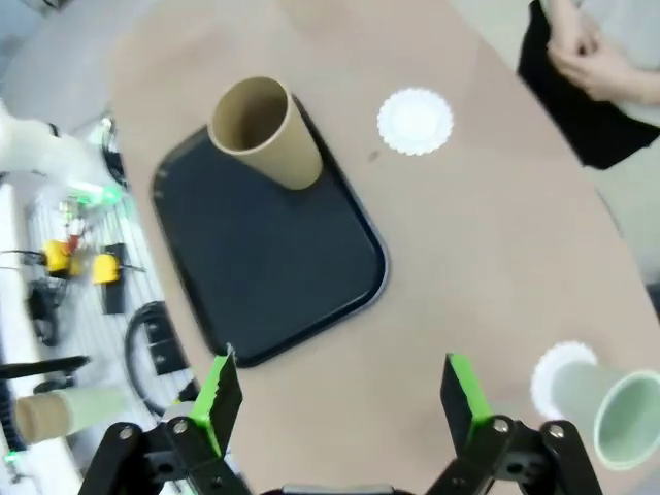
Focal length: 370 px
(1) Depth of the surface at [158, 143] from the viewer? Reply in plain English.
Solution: The z-distance from the camera to the surface at [158, 143] is 54.5 centimetres.
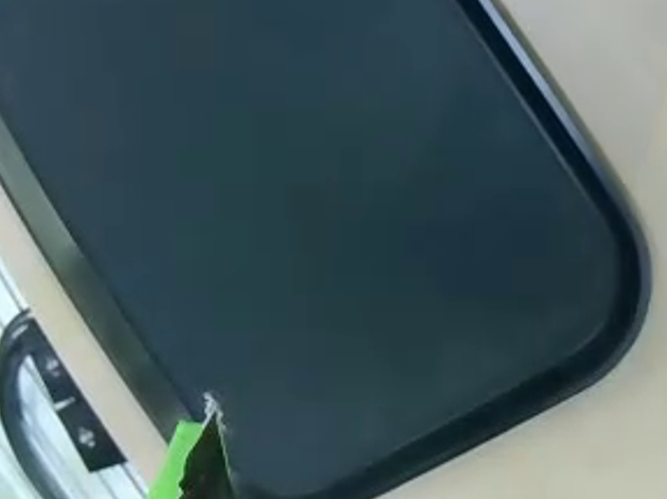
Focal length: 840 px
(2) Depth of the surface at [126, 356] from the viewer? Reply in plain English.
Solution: The z-distance from the camera to the surface at [126, 356] is 43.5 centimetres.
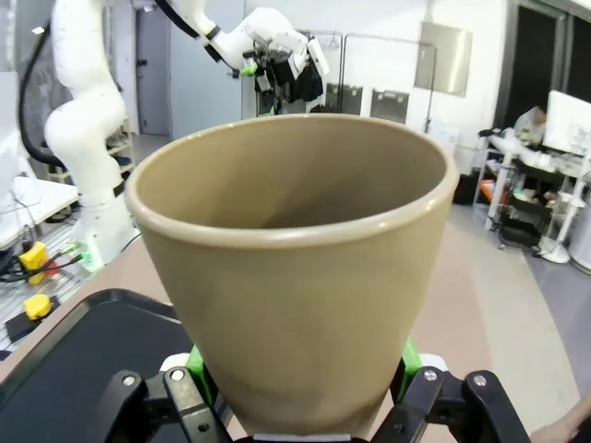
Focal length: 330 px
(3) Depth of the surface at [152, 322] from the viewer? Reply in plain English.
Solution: The z-distance from the camera to the surface at [152, 322] is 39.4 centimetres.
